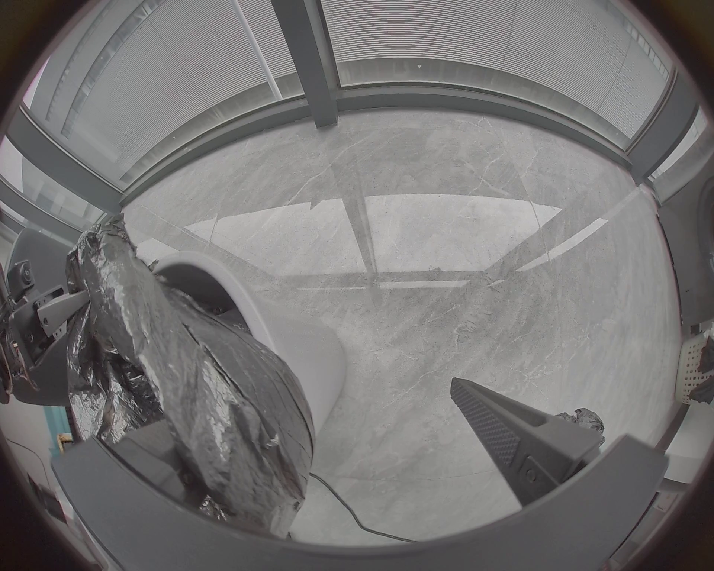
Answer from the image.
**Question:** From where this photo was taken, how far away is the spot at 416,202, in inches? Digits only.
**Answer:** 14.1

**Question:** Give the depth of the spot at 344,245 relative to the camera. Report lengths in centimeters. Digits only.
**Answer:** 35.8

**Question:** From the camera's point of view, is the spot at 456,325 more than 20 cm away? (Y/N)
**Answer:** Y

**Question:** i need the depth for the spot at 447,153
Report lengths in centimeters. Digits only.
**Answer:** 37.8

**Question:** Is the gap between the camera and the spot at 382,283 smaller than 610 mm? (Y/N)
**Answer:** Y

